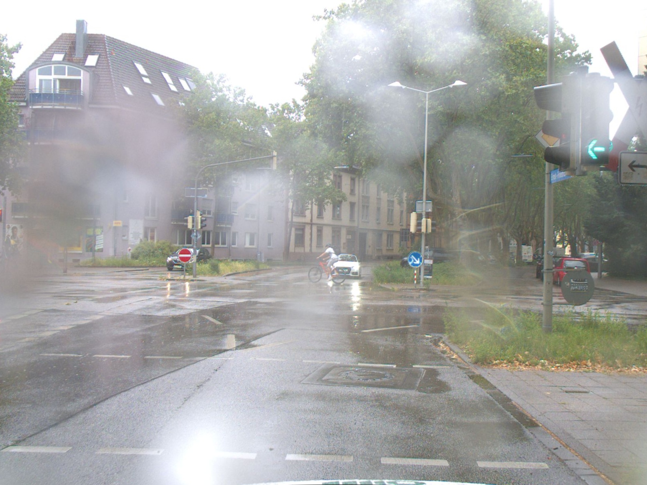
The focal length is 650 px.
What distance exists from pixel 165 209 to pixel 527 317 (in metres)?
49.5

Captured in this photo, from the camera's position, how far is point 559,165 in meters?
6.68

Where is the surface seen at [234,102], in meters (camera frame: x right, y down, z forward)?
(-7.45, -11.10, 54.61)

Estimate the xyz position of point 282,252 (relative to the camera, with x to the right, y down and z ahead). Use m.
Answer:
(-4.50, 1.09, 72.14)

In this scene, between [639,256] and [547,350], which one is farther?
[639,256]

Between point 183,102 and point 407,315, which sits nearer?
point 407,315

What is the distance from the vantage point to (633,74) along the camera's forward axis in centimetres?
643

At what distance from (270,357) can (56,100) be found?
48.9 meters

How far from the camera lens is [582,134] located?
6.58 metres

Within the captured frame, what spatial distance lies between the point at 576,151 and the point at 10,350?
308 inches

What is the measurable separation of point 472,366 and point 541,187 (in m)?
2.77

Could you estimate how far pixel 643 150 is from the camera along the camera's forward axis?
6.44 meters

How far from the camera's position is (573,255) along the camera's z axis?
660cm

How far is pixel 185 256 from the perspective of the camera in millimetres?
29445

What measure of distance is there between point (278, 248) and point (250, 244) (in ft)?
15.8

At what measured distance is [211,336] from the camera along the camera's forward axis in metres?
29.3

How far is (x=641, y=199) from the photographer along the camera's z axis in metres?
38.9

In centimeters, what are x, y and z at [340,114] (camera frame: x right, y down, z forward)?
(86, -631, 3372)

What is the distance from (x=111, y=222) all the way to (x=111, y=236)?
3.69 feet

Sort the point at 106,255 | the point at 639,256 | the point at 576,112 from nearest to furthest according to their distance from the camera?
the point at 576,112 < the point at 639,256 < the point at 106,255

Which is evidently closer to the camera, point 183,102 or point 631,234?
point 631,234

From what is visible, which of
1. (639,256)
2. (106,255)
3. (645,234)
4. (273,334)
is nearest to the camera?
(273,334)

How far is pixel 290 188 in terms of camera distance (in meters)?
68.8
